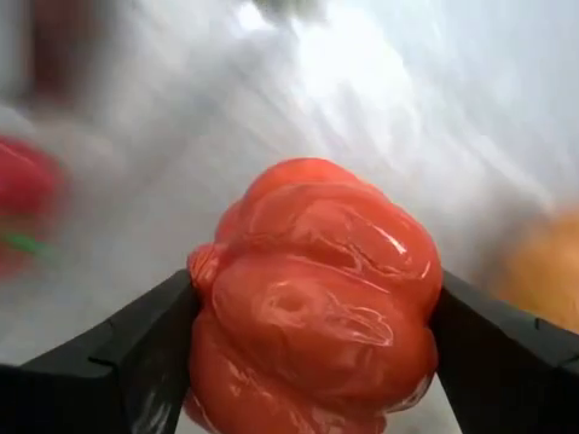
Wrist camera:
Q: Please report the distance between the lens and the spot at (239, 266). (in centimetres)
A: 9.5
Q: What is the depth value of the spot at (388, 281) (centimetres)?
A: 9.4
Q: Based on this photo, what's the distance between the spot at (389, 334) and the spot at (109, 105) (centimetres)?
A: 17.1
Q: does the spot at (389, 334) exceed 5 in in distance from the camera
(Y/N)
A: N
